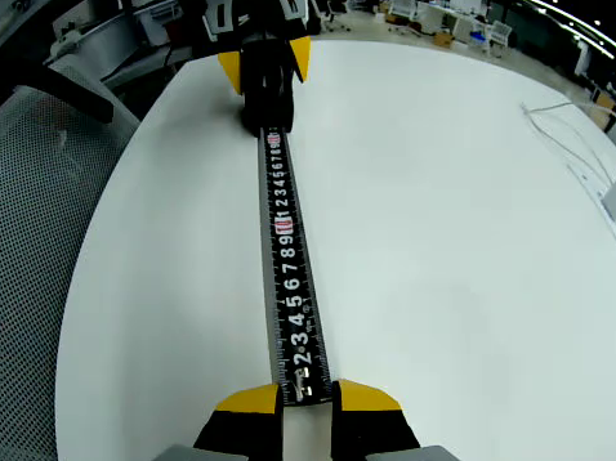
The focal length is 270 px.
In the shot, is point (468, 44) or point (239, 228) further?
point (468, 44)

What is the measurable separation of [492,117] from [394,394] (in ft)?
1.047

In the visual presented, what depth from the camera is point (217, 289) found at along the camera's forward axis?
146 millimetres

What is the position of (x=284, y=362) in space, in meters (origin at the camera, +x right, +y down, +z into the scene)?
(-0.011, 0.062, 0.117)

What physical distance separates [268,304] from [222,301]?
27mm

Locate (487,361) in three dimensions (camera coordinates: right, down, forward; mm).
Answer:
(99, 70, 113)

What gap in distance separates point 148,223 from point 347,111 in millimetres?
203

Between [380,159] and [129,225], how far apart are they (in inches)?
7.93

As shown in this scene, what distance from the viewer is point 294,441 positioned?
0.098 m

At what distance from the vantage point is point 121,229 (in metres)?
0.175

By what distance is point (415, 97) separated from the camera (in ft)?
0.883

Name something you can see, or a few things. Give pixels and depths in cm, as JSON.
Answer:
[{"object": "blade", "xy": [288, 276], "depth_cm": 14.6}]

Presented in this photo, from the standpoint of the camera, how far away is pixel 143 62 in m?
0.841

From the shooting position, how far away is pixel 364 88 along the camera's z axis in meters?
0.279

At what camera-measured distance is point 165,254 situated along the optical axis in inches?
6.32

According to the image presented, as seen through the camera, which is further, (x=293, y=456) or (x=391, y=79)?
(x=391, y=79)

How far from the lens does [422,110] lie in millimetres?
251

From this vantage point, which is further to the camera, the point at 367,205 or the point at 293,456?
the point at 367,205
